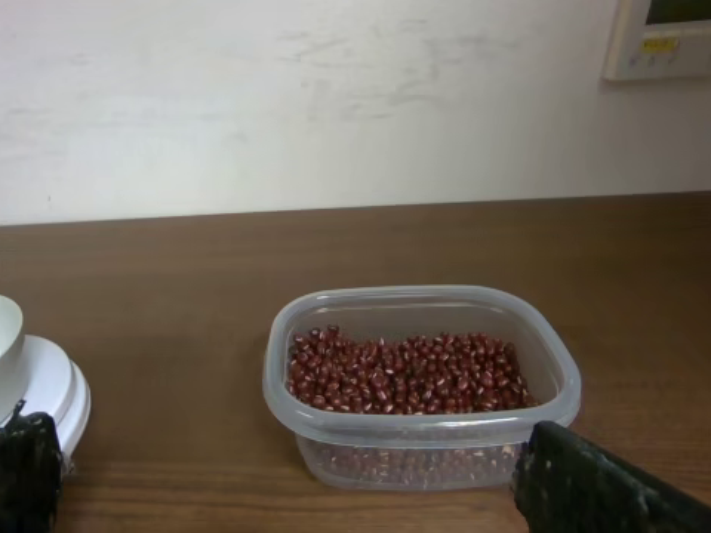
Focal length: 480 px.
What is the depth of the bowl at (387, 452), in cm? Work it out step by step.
Physical size ≈ 15.7 cm
Edges: (262, 387), (579, 387)
Size in pixels = 579 - 262 = 317 px
Depth = focal length · physical size / size in pixels = 480 · 15.7 / 317 = 23.8 cm
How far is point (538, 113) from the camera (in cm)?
56.3
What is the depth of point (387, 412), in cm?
25.9
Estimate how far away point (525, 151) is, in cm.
58.7
